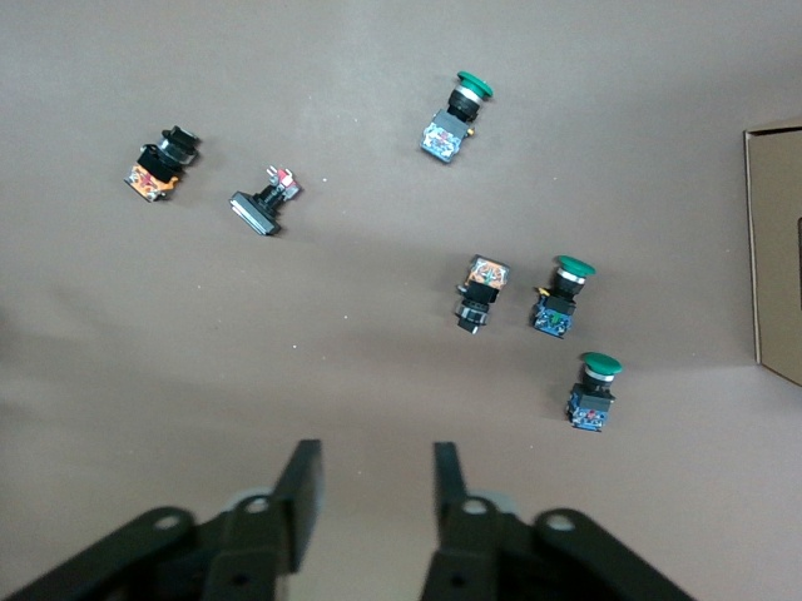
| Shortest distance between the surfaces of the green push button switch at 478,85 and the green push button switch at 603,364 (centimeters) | 27.7 centimetres |
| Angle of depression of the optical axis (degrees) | 76° |
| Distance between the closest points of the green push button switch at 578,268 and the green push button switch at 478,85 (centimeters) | 16.7 centimetres |
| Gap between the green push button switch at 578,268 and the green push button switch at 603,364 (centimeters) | 8.9 centimetres |
